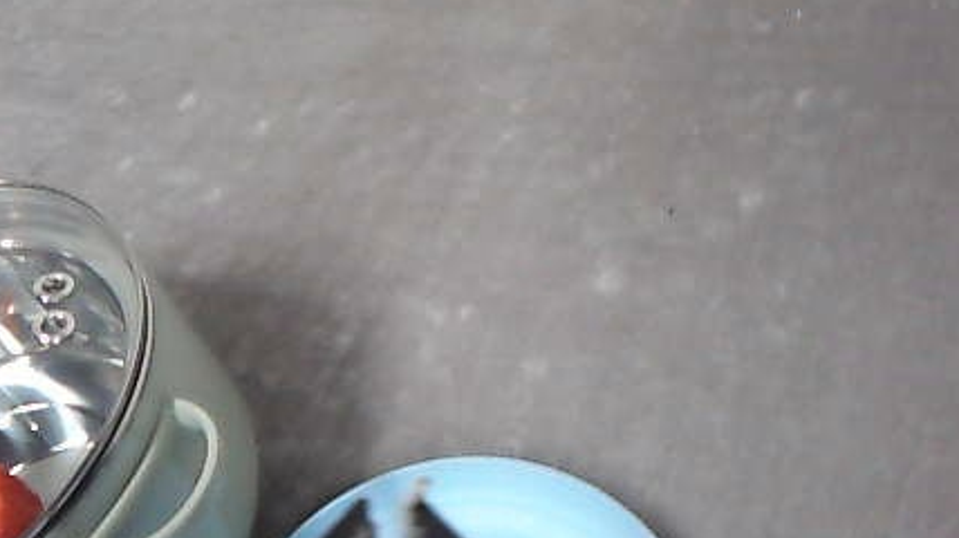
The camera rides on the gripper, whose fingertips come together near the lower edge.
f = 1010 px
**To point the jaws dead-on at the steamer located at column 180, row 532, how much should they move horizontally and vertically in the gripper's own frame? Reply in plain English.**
0.073 m to the left and 0.122 m down, roughly.

